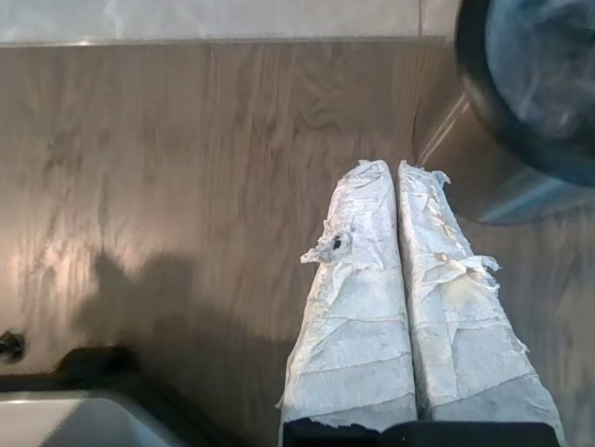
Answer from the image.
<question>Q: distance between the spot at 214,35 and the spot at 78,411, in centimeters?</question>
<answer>It comes to 50.3 centimeters.</answer>
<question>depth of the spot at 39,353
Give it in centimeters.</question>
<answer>Looks like 73.1 centimeters.</answer>
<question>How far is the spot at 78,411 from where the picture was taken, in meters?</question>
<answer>Its depth is about 0.454 meters.</answer>
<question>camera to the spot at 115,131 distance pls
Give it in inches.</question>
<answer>Somewhere near 28.8 inches.</answer>
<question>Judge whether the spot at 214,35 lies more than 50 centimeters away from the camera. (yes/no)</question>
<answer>yes</answer>
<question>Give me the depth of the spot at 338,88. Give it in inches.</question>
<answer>Looks like 27.1 inches.</answer>
